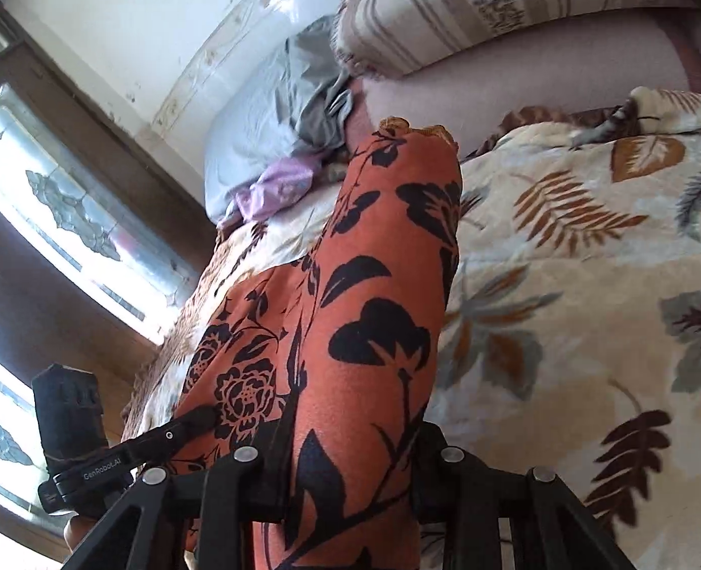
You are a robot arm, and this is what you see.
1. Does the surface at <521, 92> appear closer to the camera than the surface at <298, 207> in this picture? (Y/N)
Y
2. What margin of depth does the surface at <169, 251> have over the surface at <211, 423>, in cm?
91.1 cm
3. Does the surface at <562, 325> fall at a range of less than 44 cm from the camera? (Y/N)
Y
